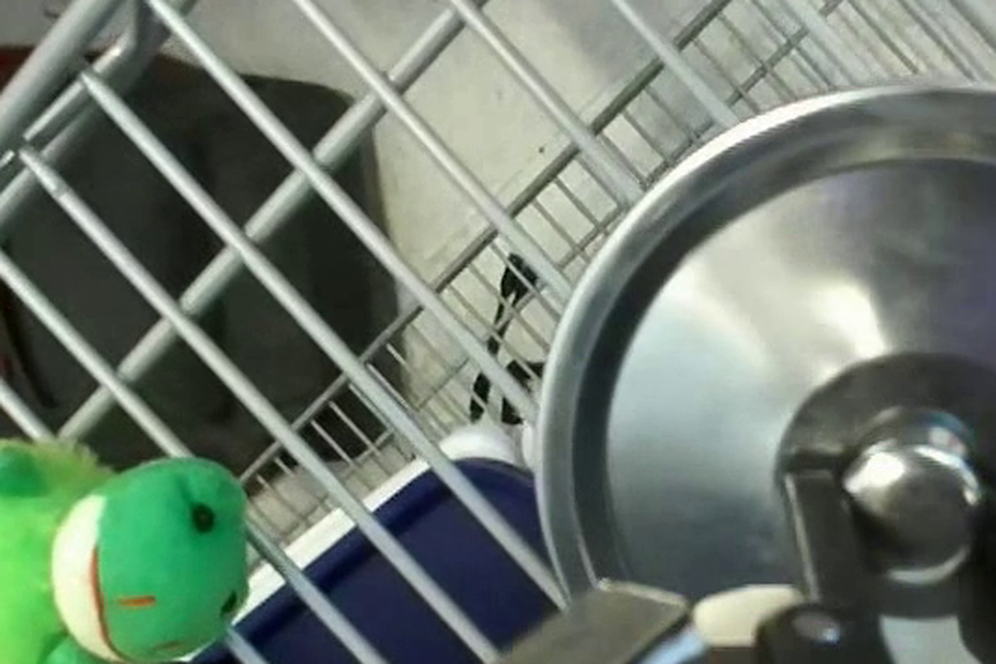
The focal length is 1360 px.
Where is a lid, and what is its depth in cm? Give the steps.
Position in the image: (935, 263)
Edge pixels: (940, 513), (943, 88)
Apparent size = √((943 − 940)² + (513 − 88)²) = 425 px
Actual size ≈ 5.5 cm
Depth = focal length × actual size ÷ apparent size = 1360 × 5.5 ÷ 425 = 17.6 cm
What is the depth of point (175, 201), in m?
0.929
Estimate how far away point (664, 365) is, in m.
0.189
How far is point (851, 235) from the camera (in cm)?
18.1
